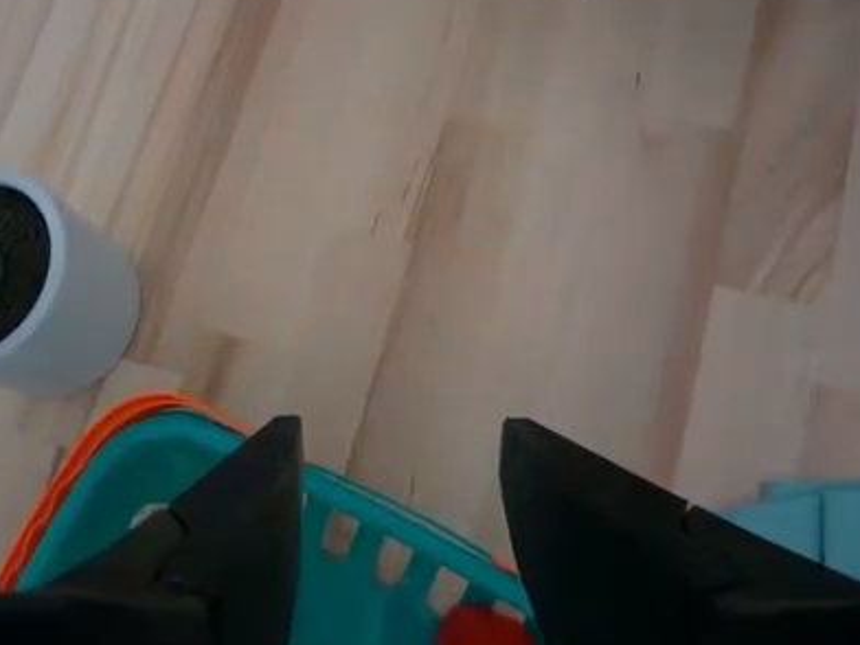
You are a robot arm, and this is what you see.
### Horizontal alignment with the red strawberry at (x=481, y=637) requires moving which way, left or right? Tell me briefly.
Right, judging by the image.

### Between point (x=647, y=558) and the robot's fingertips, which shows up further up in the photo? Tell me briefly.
The robot's fingertips are further up in the photo.

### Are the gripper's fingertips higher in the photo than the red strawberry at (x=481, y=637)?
Yes.

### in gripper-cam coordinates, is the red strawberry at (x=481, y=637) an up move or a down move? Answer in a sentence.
Nudge it down.

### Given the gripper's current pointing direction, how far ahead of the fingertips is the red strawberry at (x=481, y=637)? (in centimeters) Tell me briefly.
12.4cm from the fingertips.

